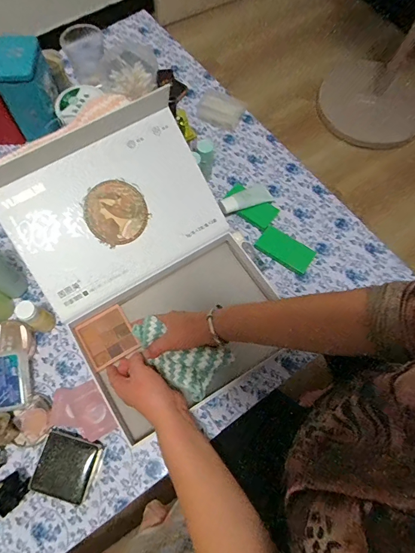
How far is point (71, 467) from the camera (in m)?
0.444
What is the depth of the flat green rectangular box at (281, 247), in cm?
56.9
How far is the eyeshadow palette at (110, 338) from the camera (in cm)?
50.9
